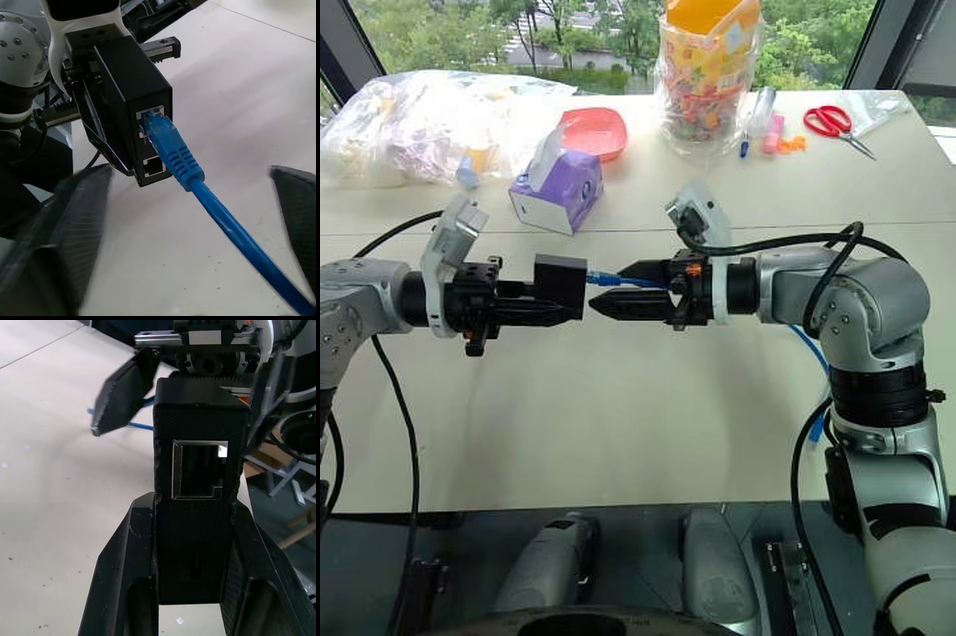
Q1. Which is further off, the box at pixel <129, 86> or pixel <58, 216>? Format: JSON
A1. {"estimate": "box at pixel <129, 86>"}

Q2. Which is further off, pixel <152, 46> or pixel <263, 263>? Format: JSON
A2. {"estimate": "pixel <152, 46>"}

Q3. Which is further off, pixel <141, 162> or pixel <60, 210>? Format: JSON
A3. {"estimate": "pixel <141, 162>"}

